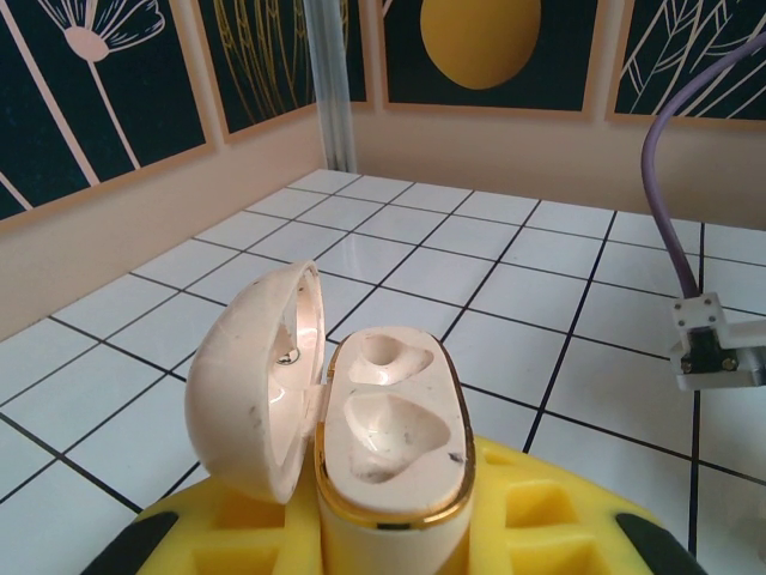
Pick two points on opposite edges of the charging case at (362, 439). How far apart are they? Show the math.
Actual size ≈ 4.4 cm
Opposite edges: (219, 319), (466, 526)
Apparent size = sqrt((466 - 219)^2 + (526 - 319)^2) = 322 px
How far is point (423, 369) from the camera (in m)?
0.084
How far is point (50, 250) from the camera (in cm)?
49.7
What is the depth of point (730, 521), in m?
0.273
